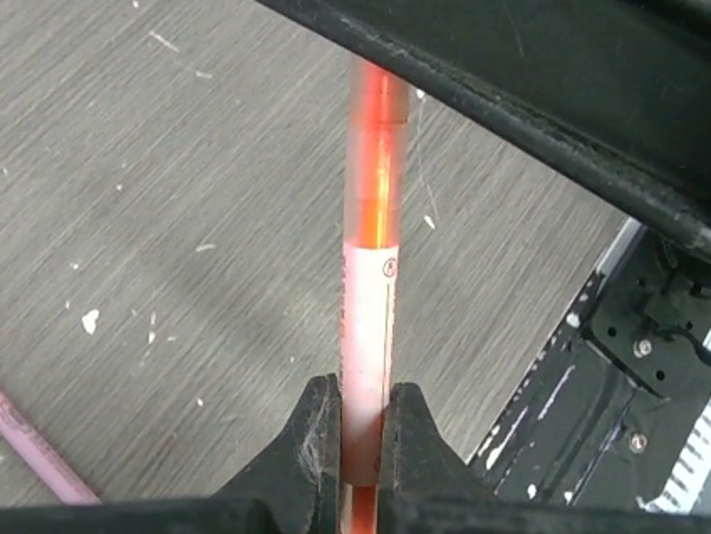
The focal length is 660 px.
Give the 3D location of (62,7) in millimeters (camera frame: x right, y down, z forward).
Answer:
(-149, -131, 343)

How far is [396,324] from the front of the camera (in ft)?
1.147

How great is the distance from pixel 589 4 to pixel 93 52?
1.033 feet

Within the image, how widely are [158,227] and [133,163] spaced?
0.035 meters

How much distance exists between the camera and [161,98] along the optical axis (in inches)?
13.62

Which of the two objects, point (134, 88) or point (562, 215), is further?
point (562, 215)

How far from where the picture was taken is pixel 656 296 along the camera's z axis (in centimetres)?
39.3

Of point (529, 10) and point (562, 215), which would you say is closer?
point (529, 10)

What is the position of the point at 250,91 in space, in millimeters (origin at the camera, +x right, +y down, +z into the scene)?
(-56, -94, 362)

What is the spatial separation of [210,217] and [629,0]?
27.6cm

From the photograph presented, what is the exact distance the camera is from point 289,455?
0.096 metres

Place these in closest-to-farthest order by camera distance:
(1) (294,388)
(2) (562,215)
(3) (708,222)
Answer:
(3) (708,222) → (1) (294,388) → (2) (562,215)

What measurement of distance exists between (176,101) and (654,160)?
30.2 cm

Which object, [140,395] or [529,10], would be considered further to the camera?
[140,395]

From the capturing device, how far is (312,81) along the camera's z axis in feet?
1.230

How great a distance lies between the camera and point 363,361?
0.390 ft

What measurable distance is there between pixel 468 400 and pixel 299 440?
0.261 m

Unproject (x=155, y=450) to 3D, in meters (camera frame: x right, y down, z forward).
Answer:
(-0.092, 0.084, 0.297)

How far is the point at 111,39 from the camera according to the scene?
347 millimetres

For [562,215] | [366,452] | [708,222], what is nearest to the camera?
[708,222]

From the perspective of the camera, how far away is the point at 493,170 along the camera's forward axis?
1.295 ft

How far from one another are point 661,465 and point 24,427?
1.101ft

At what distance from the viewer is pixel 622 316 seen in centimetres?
38.4
